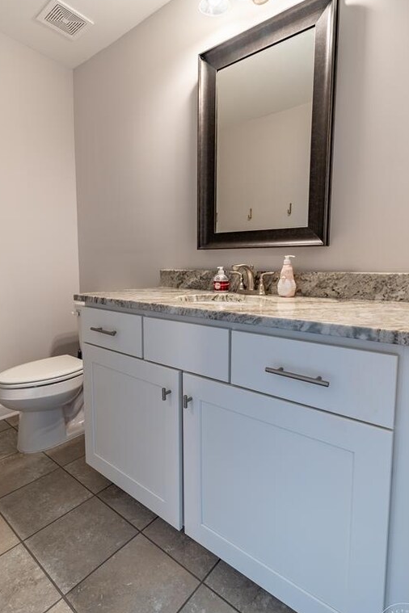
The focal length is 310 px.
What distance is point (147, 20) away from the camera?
1642mm

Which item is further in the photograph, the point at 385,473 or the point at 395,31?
the point at 395,31

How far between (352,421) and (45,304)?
6.79ft

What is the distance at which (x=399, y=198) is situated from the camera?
102 centimetres

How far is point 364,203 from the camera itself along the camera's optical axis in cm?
109

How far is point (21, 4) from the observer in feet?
5.11

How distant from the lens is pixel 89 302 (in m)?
1.25

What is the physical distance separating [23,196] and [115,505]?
73.3 inches

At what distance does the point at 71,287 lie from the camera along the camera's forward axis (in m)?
2.29

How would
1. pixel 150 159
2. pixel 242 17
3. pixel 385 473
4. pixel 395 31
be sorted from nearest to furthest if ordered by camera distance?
pixel 385 473
pixel 395 31
pixel 242 17
pixel 150 159

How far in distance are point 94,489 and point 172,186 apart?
1510 mm

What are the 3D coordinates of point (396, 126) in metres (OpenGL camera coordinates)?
(0.64, 0.60, -1.00)

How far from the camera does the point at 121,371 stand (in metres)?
1.16

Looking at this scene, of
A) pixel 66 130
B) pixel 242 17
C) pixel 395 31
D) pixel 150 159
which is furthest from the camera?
pixel 66 130

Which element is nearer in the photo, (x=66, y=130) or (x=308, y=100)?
(x=308, y=100)

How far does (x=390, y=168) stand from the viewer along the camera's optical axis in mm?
1028

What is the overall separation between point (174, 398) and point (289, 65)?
134cm

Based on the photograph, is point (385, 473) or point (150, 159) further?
point (150, 159)

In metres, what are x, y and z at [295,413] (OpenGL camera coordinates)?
(0.22, -0.25, -0.75)

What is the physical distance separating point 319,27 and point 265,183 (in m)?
0.57

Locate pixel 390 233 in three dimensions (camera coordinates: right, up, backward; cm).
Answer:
(64, 25, -105)

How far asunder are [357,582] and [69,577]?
853mm

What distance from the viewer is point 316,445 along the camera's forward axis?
0.73m
